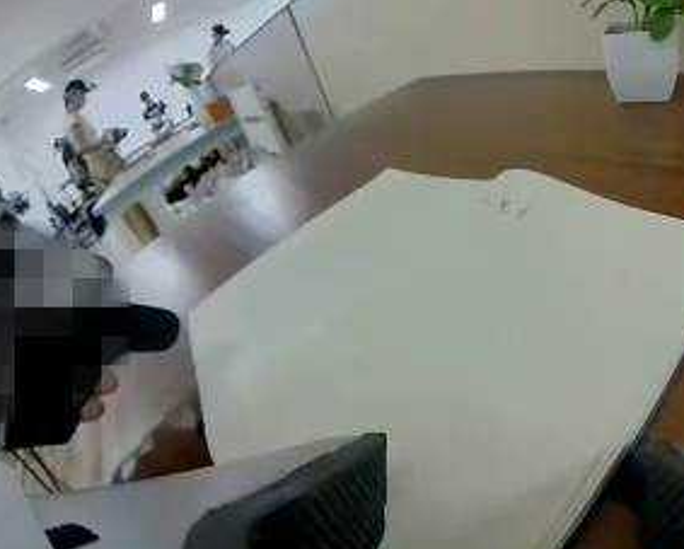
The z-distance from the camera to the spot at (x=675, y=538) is 1.7 inches.
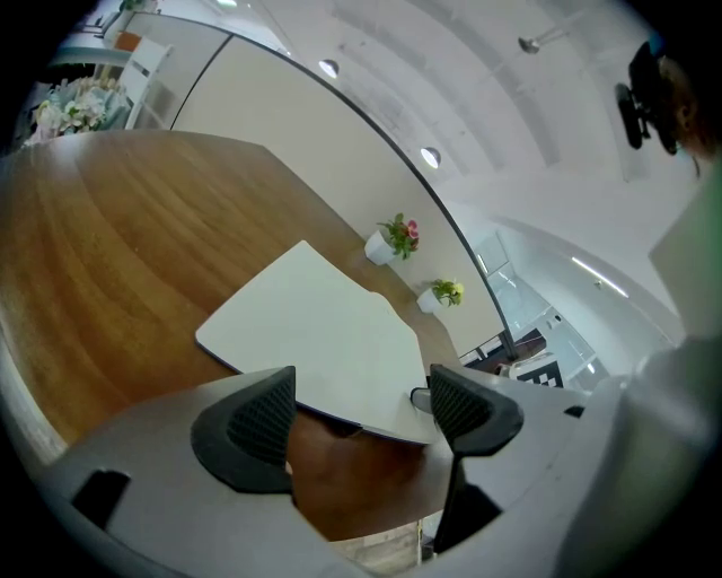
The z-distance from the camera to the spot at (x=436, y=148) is 138.1 inches.
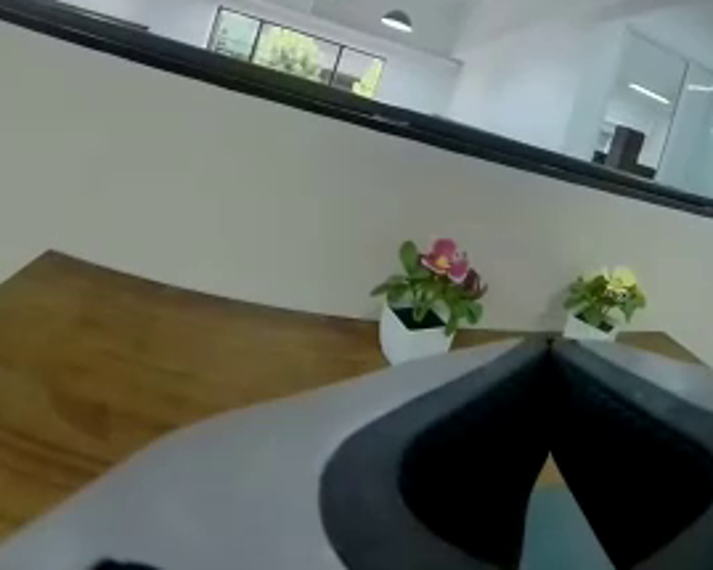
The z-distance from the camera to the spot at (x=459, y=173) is 19.6 inches.
